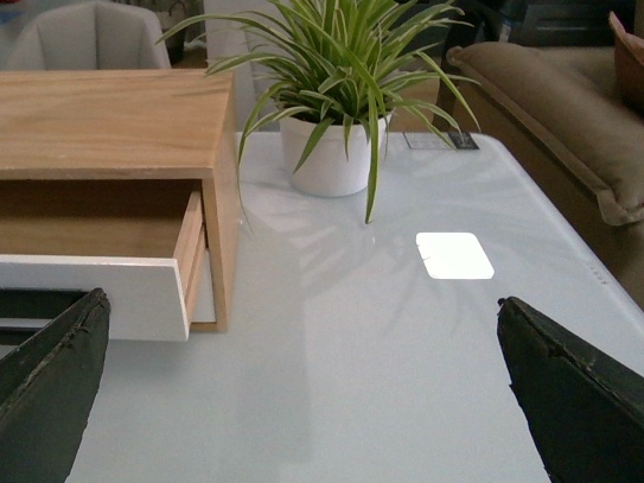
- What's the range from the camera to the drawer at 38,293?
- Estimated at 33.3 centimeters.
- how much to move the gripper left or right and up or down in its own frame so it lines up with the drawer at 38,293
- You'd move 16.9 centimeters left and 15.2 centimeters down.
